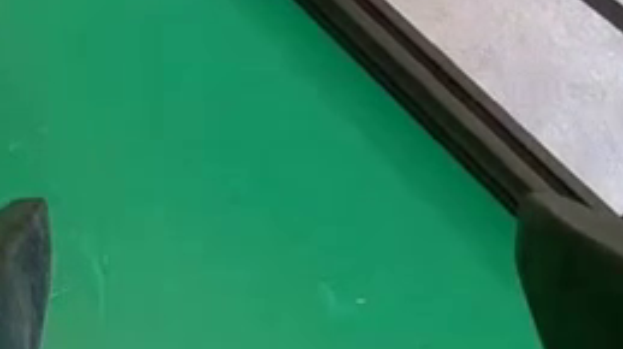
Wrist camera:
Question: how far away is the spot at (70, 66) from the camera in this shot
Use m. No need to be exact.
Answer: Roughly 0.29 meters from the viewpoint.

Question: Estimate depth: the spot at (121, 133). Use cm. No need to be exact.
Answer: About 28 centimeters.

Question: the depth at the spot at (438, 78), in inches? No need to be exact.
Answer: 13 inches.

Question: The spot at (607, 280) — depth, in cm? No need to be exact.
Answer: Somewhere near 9 centimeters.

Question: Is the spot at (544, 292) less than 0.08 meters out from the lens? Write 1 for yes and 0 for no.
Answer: 0

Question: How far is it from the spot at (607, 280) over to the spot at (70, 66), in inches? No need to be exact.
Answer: 9 inches or so.

